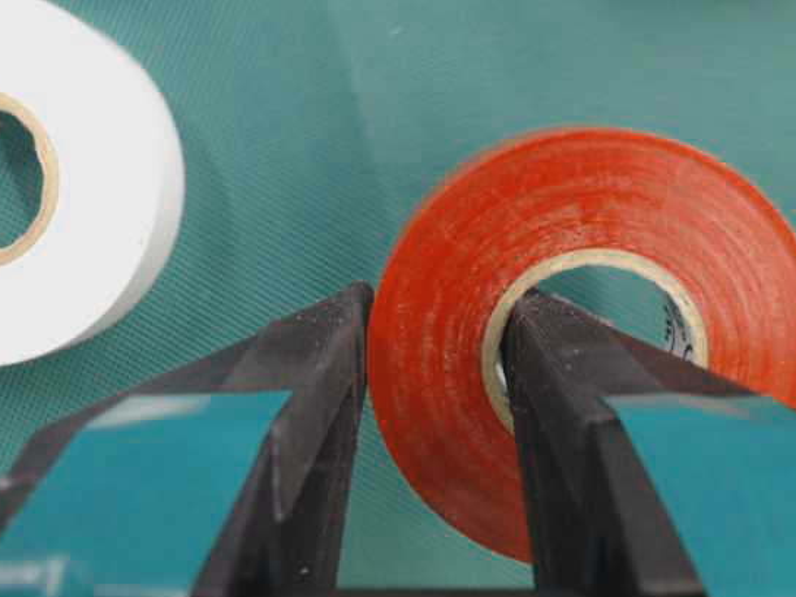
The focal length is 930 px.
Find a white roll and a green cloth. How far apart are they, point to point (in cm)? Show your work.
White roll: at (32, 297), depth: about 18.5 cm
Green cloth: at (331, 66), depth: about 19.8 cm
Difference across the image: about 7.6 cm
Depth difference = 19.8 - 18.5 = 1.3 cm
Straight-line distance = sqrt(difference across the image^2 + depth difference^2) = sqrt(7.6^2 + 1.3^2) = 7.7 cm
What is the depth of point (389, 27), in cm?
19.7
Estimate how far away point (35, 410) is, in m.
0.21
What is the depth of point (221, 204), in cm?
20.1
